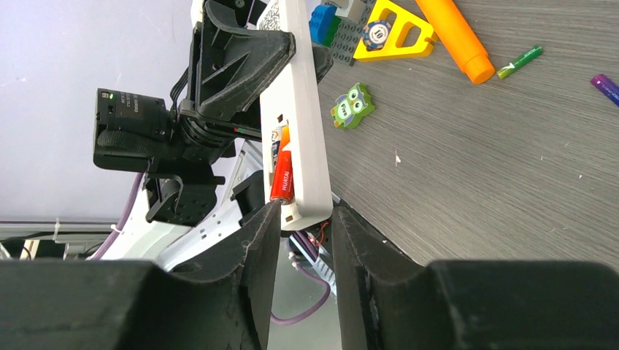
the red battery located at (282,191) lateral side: left
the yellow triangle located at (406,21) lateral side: right
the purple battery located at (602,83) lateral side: right
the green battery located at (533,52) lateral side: right
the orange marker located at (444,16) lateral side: right
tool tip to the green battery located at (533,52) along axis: 0.218 meters
